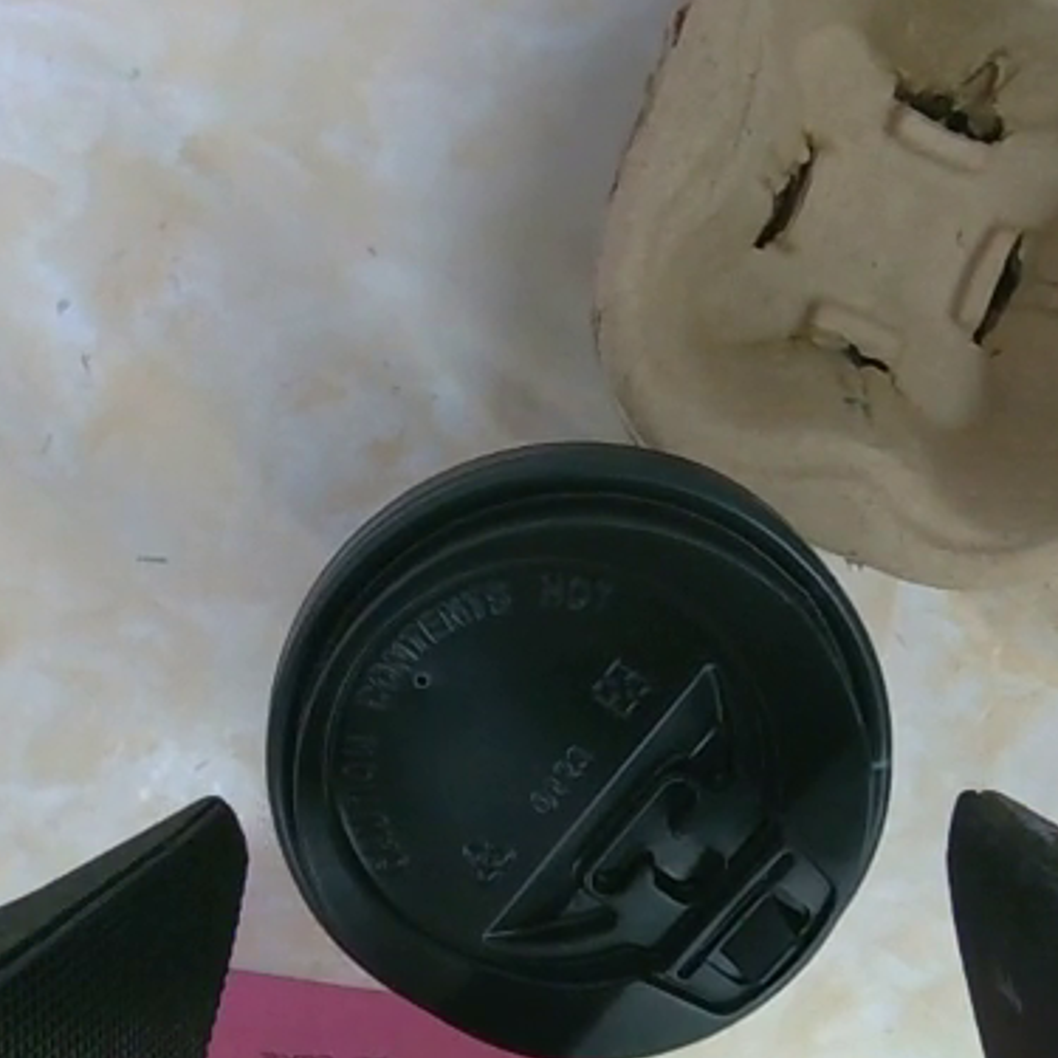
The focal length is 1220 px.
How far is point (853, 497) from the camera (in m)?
0.20
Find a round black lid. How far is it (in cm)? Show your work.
Pixel: (579, 720)
Edge pixels: (325, 578), (837, 919)
Size in the image = sqrt((837 - 325)^2 + (919 - 578)^2) = 615 px
Actual size: about 8.5 cm
Distance = focal length * actual size / size in the image = 1220 * 8.5 / 615 = 16.9 cm
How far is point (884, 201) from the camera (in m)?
0.23
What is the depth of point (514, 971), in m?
0.17
